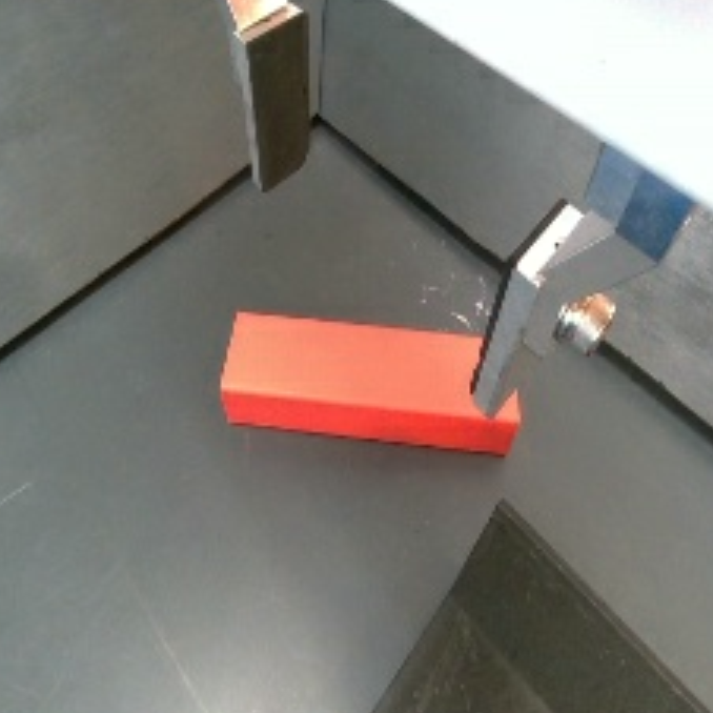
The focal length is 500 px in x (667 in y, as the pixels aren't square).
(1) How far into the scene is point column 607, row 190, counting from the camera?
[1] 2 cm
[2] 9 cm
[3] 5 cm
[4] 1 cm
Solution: [2] 9 cm
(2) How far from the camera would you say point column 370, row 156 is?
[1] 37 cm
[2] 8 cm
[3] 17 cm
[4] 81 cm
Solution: [1] 37 cm
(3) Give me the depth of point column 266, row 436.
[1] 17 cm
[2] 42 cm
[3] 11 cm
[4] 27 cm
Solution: [4] 27 cm
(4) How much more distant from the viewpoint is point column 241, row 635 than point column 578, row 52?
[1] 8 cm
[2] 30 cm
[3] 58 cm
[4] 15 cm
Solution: [4] 15 cm
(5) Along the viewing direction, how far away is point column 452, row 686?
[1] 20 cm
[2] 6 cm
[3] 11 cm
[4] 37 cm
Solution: [1] 20 cm
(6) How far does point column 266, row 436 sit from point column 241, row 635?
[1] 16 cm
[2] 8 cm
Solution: [2] 8 cm
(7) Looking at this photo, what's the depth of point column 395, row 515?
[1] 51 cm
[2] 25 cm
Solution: [2] 25 cm
